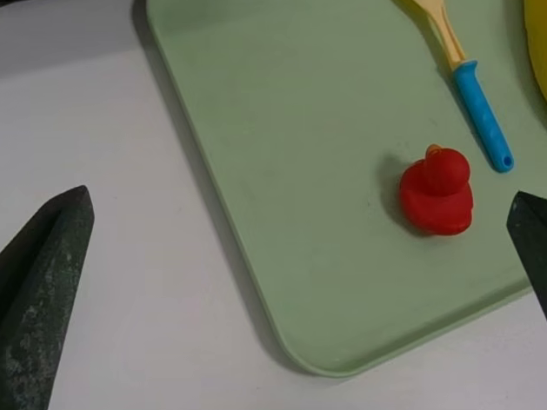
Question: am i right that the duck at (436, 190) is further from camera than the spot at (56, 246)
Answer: Yes

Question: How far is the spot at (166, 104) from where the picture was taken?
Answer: Roughly 0.334 m

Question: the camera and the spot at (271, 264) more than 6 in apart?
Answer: Yes

